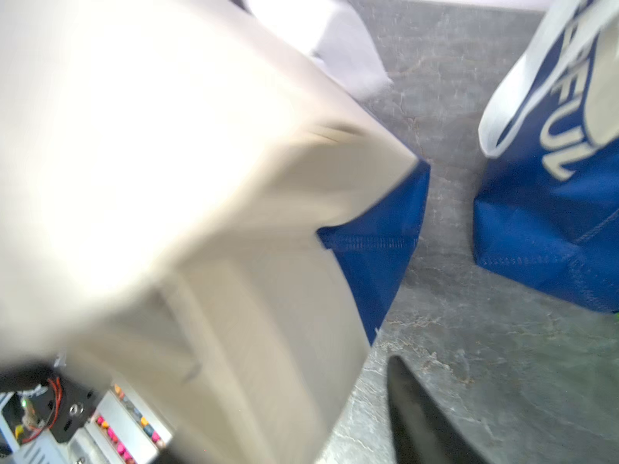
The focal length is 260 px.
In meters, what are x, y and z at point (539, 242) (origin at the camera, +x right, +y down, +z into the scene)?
(0.199, 0.008, 0.220)

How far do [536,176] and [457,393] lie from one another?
0.187m

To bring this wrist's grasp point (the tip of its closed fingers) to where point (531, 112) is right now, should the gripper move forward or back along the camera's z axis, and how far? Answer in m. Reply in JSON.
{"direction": "forward", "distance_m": 0.081}

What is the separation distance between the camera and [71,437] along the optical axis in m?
0.311

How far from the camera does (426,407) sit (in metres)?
0.070

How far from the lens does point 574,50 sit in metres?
0.148

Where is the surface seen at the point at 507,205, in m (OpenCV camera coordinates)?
(0.170, -0.021, 0.218)

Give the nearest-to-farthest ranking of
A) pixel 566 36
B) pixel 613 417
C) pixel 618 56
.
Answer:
pixel 618 56 → pixel 566 36 → pixel 613 417

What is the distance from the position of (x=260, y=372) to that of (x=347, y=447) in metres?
0.222

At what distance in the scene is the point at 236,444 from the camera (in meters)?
0.083

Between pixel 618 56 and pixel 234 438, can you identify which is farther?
pixel 618 56

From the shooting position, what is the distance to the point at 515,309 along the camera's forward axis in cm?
25.3

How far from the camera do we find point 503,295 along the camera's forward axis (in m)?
0.260

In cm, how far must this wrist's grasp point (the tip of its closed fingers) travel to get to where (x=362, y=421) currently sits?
19.9

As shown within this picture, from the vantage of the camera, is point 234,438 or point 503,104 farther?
point 503,104

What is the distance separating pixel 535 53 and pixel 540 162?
10.3 centimetres

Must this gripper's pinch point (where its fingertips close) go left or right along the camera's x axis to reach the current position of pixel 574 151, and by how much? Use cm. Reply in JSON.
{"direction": "right", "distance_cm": 13.8}

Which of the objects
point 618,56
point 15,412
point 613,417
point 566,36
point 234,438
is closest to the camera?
point 234,438

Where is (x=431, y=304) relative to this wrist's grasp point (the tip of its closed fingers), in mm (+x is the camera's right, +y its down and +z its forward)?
(126, 23, 176)

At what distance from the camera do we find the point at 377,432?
24.3 centimetres

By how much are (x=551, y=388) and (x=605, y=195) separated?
16.7 centimetres

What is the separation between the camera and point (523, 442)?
0.216 metres

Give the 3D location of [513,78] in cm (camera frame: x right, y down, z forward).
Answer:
(17.3, -12.1, 21.2)

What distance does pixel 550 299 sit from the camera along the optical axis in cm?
24.9

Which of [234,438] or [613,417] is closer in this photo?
[234,438]

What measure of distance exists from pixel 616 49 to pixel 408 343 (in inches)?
9.48
